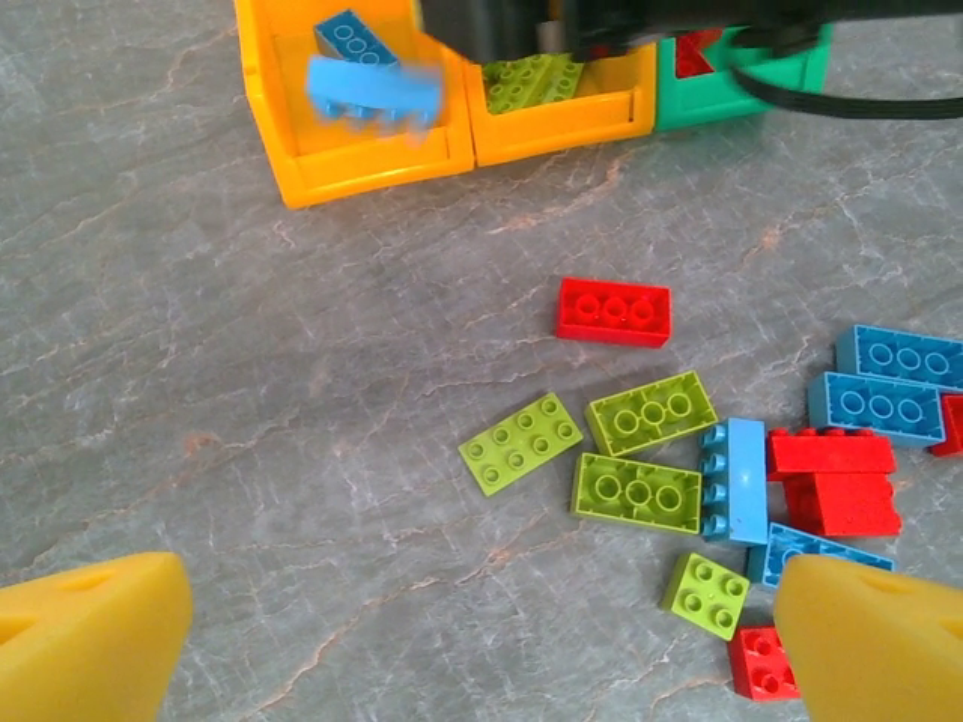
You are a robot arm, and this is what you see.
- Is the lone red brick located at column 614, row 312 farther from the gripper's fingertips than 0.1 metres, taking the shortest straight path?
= Yes.
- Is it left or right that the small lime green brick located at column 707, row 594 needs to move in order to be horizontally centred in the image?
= left
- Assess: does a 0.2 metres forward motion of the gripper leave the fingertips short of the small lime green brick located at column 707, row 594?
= No.
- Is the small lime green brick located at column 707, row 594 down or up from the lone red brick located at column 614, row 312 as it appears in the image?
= down
